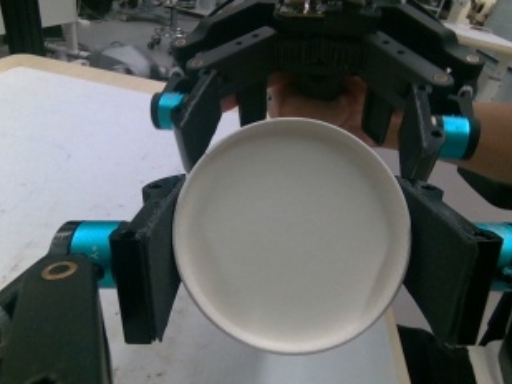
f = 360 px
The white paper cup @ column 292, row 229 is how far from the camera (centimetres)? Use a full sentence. Relative to the camera, the white paper cup @ column 292, row 229 sits at a depth of 9.3 centimetres.
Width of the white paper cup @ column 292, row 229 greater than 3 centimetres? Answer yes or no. Yes
